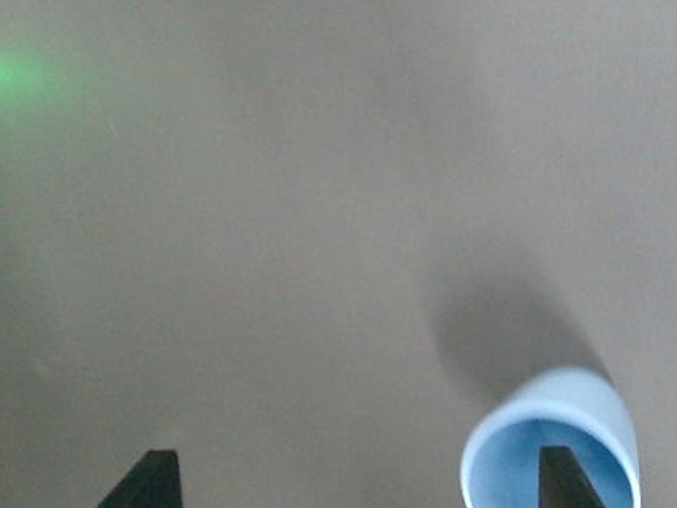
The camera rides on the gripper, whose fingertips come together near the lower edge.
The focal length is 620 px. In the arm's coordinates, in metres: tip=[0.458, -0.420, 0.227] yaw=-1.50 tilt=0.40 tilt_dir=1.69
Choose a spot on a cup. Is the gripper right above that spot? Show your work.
Cup: at (521, 478)
Where the gripper would land: (533, 316)
Error right in the picture: about 0.004 m
Error up in the picture: about -0.081 m
Picture right, in the arm's axes = (cos(yaw), sin(yaw)) = (cos(-1.50), sin(-1.50)) = (0.071, -0.997)
Picture up, in the arm's axes = (-sin(yaw), cos(yaw)) = (0.997, 0.071)
Move = error right * picture right + error up * picture up = 0.004 * (0.071, -0.997) + (-0.081) * (0.997, 0.071) = (-0.080, -0.010) m
New position = tip + move = (0.458, -0.420) + (-0.080, -0.010) = (0.378, -0.430) m
Distance to move = sqrt((-0.080)^2 + (-0.010)^2) = 0.081 m
Lined up (within 0.02 m)? 0.081 >= 0.02, so no
